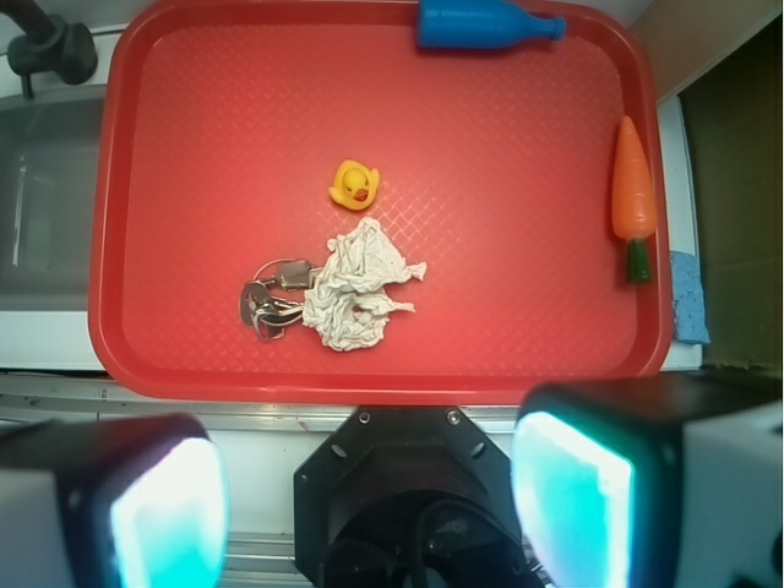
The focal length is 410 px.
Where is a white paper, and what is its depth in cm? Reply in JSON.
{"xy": [354, 283], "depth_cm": 24.4}
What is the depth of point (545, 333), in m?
0.283
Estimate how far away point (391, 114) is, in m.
0.290
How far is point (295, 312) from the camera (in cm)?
27.3
